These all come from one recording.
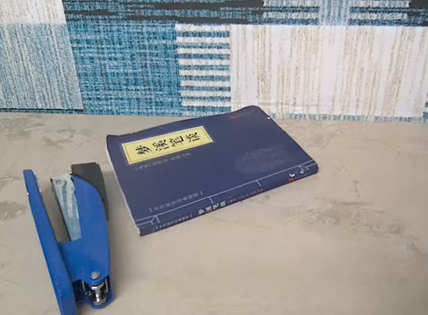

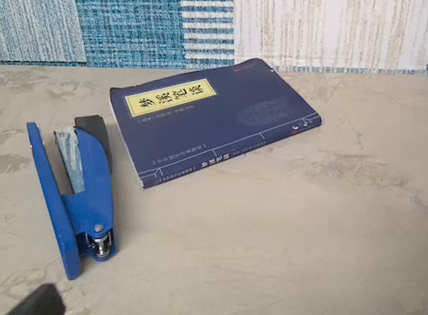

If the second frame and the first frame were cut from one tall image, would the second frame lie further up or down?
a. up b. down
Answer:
b
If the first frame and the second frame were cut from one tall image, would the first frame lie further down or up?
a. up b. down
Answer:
a
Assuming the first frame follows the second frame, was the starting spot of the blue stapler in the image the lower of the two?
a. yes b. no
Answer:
b
